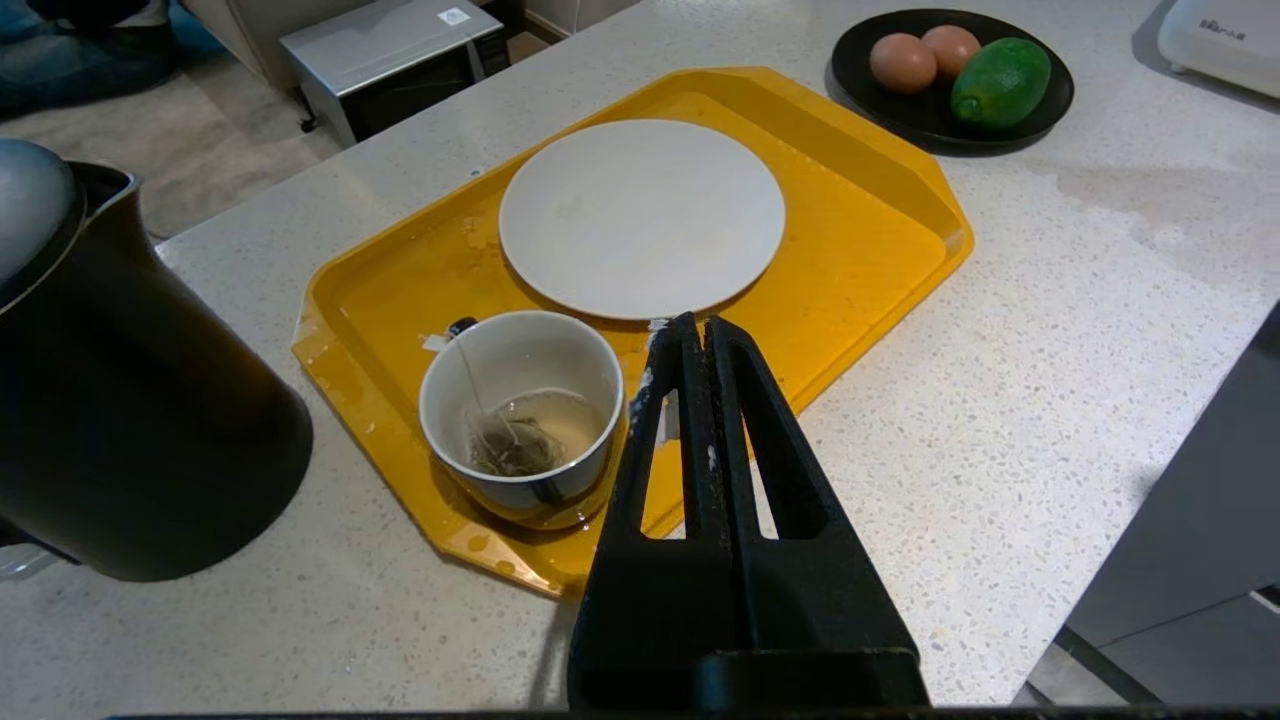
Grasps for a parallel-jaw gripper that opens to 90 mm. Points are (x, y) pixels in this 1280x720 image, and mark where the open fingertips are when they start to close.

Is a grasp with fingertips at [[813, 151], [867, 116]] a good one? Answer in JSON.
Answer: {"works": true}

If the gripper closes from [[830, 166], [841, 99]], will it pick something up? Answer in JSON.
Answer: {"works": true}

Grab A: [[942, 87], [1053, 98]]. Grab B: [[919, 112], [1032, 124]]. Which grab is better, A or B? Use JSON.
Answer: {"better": "A", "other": "slips"}

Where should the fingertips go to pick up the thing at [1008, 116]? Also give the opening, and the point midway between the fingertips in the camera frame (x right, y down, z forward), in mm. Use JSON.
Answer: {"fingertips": [[948, 73], [1048, 113]], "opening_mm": 83, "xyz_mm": [284, -222, 521]}

